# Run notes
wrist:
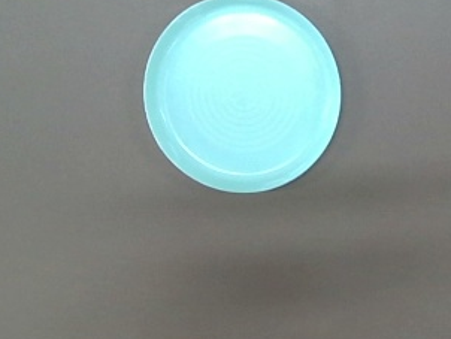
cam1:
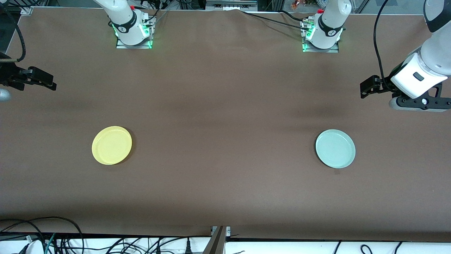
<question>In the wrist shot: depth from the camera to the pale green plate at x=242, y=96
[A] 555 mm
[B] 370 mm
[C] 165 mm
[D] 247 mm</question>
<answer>A</answer>
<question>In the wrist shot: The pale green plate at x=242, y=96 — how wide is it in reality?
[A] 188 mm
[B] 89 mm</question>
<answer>A</answer>
